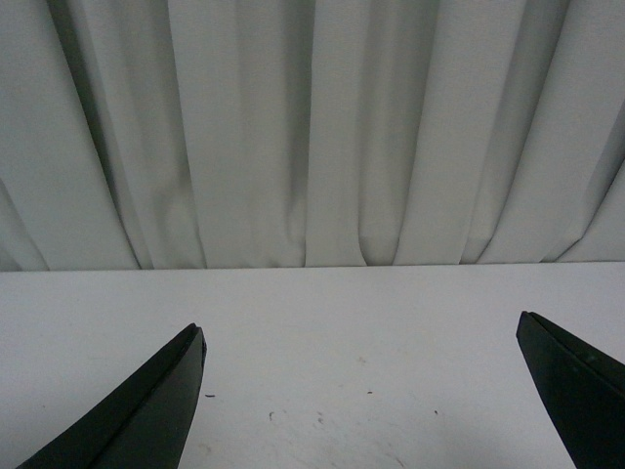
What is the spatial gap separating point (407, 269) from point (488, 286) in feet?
0.367

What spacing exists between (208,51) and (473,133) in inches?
11.54

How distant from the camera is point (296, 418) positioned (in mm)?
367

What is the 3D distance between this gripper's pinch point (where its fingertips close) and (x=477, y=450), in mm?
320

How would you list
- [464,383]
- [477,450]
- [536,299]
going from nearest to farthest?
[477,450], [464,383], [536,299]

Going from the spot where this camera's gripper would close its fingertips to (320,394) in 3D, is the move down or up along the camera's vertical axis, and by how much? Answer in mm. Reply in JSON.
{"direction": "down", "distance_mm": 134}

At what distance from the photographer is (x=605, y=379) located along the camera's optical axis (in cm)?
7.0

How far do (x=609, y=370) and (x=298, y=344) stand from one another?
39.5 centimetres

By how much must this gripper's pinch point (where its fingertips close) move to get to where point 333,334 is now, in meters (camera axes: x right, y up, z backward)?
(0.017, -0.091, -0.361)

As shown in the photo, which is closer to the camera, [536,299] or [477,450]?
[477,450]

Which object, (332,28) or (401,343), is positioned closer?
(332,28)

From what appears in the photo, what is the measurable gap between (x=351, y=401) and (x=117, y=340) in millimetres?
281

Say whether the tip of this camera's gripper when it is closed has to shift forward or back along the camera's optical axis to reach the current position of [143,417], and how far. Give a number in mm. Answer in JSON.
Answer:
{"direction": "back", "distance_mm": 25}

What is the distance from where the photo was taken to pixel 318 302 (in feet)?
1.677

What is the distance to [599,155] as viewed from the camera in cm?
45.0

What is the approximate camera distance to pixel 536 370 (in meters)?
0.090

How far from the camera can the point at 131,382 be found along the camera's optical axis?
80mm

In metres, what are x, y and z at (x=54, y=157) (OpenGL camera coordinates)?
(-0.298, 0.094, -0.444)

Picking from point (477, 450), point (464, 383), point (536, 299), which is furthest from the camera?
point (536, 299)

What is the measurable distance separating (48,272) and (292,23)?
489 mm

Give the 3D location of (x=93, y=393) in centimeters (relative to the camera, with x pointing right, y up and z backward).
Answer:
(-22.5, -15.8, -39.5)

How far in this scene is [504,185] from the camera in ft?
1.624

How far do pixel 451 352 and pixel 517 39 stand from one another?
1.123 ft

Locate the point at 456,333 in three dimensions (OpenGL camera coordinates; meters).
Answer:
(0.170, -0.112, -0.460)

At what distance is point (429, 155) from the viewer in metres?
0.448

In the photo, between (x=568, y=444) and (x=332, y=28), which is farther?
(x=332, y=28)

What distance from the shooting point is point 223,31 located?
1.210 ft
